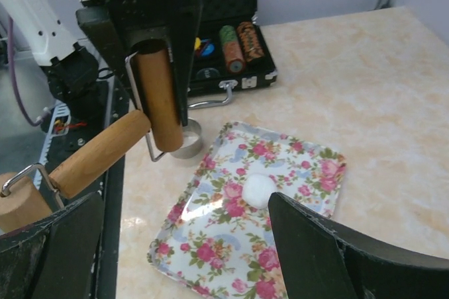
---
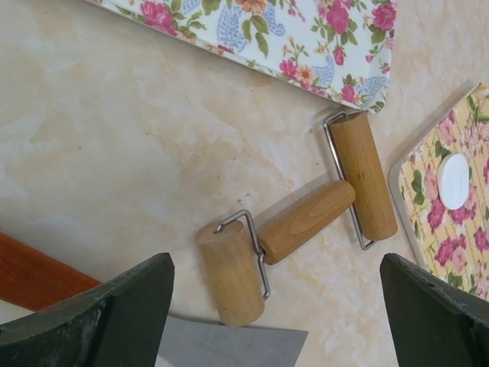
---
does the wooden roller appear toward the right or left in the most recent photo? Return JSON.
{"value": "right"}

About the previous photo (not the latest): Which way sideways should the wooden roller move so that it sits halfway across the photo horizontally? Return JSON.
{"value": "right"}

